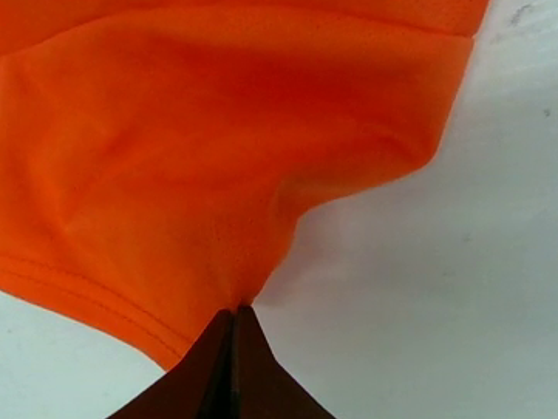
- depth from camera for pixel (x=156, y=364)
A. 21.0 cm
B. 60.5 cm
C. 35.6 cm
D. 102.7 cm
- A.
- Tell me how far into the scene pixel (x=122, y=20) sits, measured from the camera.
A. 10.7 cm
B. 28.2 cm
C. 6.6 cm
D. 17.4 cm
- D.
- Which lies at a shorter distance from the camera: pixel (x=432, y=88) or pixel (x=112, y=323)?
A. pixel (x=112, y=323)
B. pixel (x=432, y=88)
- B.
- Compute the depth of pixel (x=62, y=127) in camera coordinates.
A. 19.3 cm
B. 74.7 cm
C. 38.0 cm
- A.
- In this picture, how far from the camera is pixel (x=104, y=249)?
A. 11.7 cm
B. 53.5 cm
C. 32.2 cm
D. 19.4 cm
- D.
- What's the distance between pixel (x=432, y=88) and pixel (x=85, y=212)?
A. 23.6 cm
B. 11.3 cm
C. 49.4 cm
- B.
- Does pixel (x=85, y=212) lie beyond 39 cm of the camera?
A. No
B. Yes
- A.
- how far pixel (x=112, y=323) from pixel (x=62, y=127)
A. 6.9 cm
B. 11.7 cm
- A.
